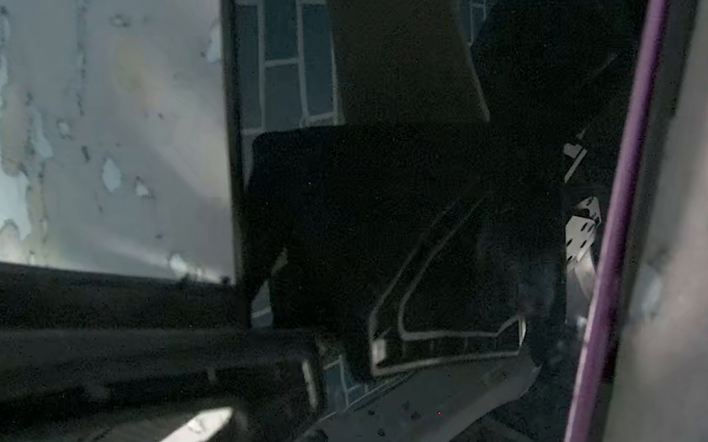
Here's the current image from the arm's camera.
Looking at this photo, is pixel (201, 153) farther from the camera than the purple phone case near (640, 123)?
Yes.
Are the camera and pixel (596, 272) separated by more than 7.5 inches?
No.
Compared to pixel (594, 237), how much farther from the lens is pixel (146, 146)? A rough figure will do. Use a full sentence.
Taking pixel (594, 237) as the reference, pixel (146, 146) is farther away by 2 inches.
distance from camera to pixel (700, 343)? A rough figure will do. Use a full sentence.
The picture puts pixel (700, 343) at a depth of 3 inches.
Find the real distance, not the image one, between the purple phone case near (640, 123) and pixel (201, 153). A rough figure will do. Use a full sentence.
Between the purple phone case near (640, 123) and pixel (201, 153), the distance is 4 inches.
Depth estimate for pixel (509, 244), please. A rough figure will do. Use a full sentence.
The camera sees pixel (509, 244) at a depth of 3 inches.
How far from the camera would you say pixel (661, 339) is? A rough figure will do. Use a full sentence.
From the viewpoint of this photo, pixel (661, 339) is 3 inches away.
